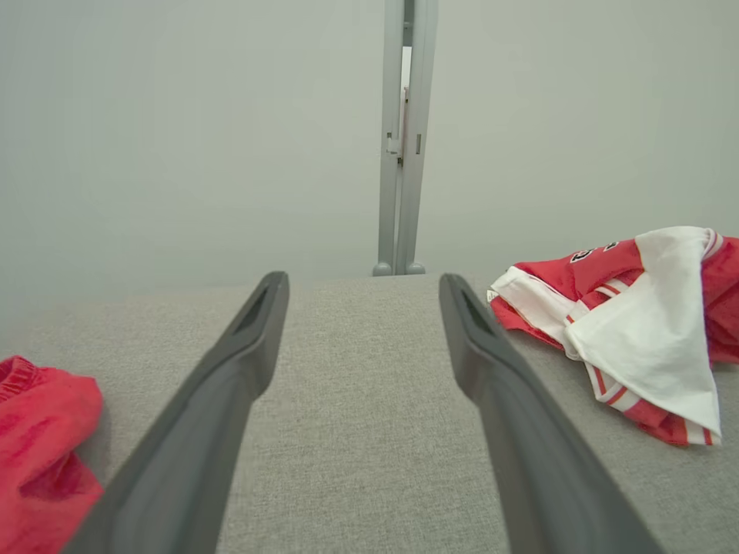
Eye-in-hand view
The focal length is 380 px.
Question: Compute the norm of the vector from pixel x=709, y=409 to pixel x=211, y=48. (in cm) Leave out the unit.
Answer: 72.7

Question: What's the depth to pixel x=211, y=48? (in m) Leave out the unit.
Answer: 0.567

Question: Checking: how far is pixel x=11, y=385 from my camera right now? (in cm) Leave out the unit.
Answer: 24.9

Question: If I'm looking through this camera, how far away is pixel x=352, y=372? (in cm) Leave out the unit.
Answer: 30.7

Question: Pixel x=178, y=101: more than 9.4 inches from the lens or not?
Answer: Yes

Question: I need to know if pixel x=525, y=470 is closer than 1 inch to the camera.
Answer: No

